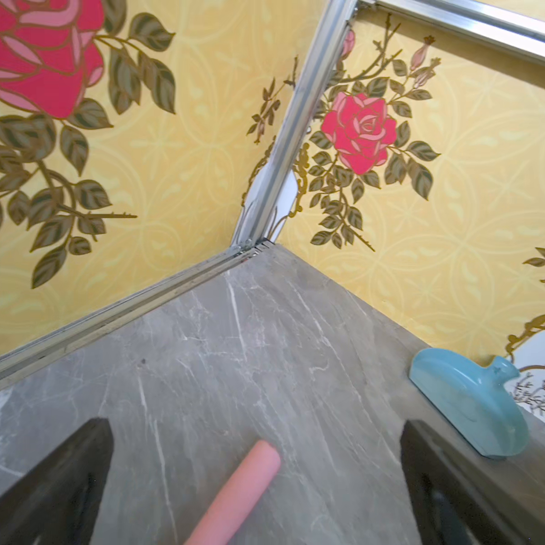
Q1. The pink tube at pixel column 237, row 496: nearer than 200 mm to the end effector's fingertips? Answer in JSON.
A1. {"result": true}

